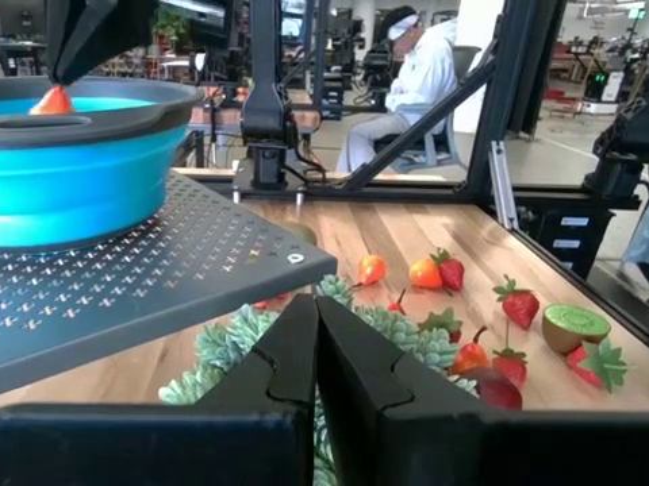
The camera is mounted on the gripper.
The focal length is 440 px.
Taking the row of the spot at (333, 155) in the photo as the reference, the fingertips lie below it.
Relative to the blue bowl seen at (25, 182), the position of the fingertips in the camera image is lower.
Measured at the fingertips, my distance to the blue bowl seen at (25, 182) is 178 millimeters.
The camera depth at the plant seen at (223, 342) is 219 millimeters.
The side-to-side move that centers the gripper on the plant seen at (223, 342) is 35 millimeters to the left.
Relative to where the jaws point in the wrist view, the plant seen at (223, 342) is 64 millimeters down.
